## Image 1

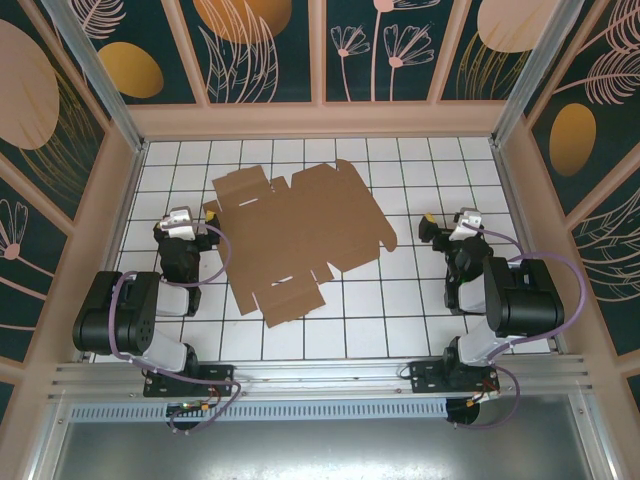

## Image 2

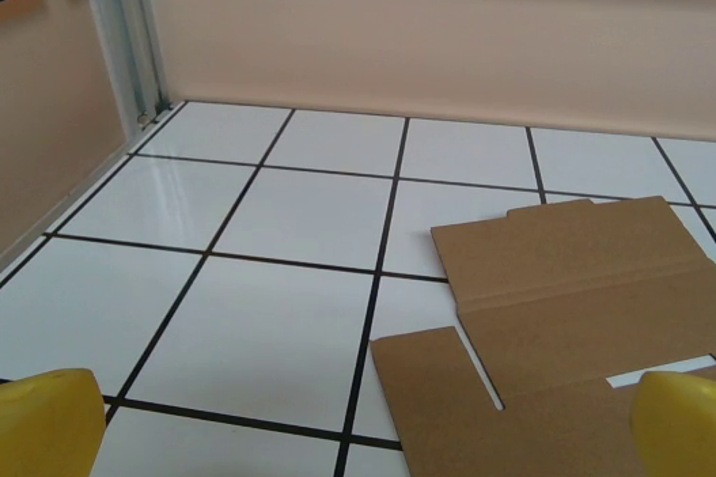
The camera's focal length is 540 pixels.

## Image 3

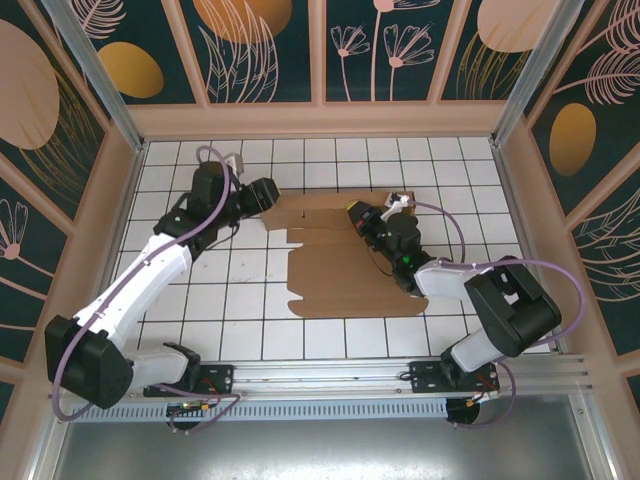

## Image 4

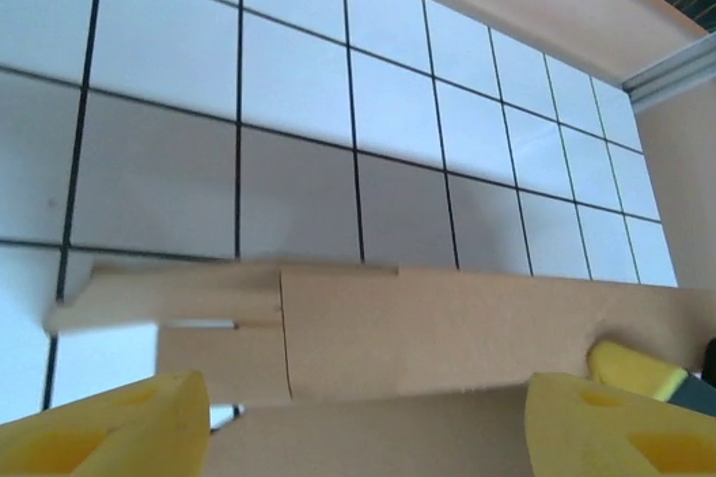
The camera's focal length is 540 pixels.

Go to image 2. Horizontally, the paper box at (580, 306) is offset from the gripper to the right.
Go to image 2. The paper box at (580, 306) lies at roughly 10.9 inches from the camera.
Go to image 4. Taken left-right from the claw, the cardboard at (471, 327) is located 1.7 inches right.
